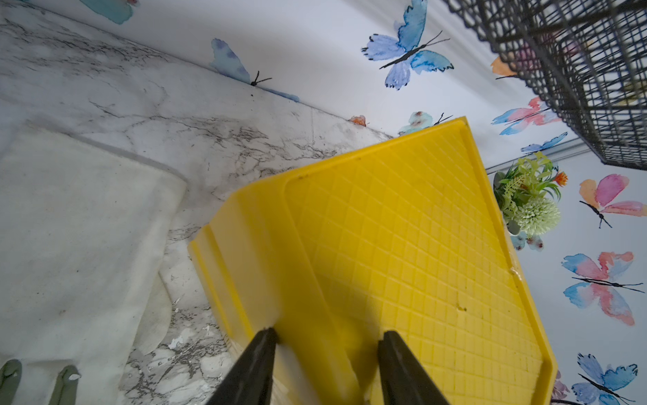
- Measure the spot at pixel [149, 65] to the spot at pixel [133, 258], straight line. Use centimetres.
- It's about 20.6 cm.
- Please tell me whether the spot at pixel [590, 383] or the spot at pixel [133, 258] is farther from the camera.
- The spot at pixel [590, 383], it's more distant.
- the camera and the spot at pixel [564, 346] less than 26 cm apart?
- No
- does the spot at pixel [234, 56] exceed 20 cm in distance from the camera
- Yes
